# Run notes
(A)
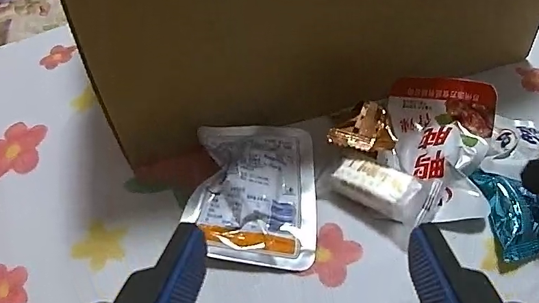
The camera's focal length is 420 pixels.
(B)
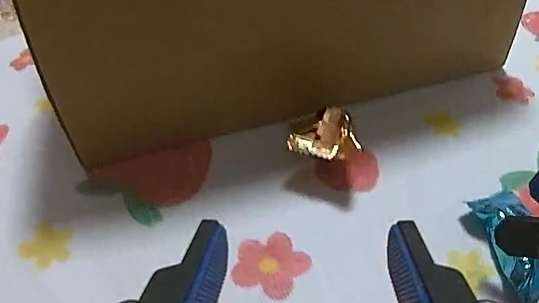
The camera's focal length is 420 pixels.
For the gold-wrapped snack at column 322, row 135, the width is 32 mm.
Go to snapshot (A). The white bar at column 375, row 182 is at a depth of 204 mm.
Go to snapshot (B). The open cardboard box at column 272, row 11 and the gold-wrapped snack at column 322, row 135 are 66 mm apart.
